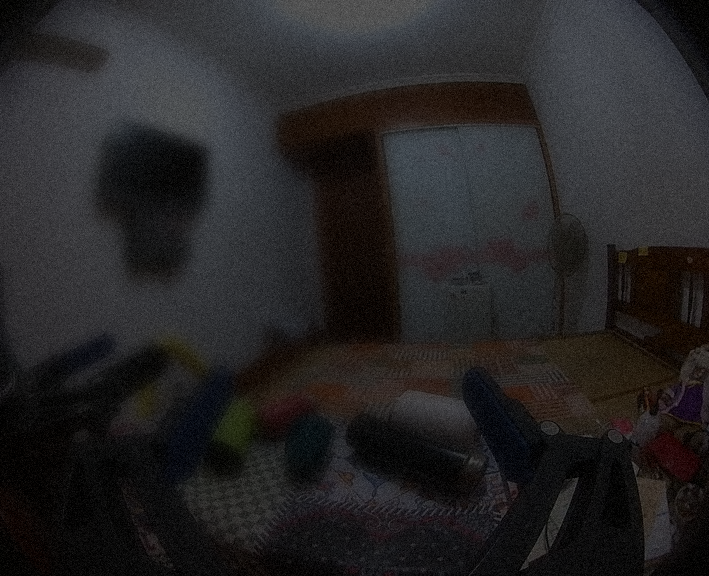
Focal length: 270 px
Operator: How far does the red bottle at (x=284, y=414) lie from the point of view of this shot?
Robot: about 44.8 cm
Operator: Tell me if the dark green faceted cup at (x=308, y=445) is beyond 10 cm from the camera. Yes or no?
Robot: yes
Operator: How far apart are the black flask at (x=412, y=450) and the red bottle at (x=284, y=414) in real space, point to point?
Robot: about 24.5 cm
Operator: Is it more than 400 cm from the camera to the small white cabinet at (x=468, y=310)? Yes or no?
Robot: no
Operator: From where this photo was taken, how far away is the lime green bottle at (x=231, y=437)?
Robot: about 34.8 cm
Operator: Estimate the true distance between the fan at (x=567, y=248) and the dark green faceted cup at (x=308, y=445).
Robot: about 189.7 cm
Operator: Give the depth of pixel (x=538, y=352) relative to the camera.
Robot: about 107.1 cm
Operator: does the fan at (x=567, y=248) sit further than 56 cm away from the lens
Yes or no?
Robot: yes
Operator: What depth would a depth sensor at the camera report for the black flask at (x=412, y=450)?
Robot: about 30.1 cm
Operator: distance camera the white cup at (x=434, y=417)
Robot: about 34.9 cm
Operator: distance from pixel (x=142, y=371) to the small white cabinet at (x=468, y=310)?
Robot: about 192.2 cm
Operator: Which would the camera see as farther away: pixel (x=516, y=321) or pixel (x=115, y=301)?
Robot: pixel (x=516, y=321)
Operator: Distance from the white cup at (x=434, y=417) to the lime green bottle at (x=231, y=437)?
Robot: about 30.4 cm
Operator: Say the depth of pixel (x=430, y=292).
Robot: about 223.6 cm
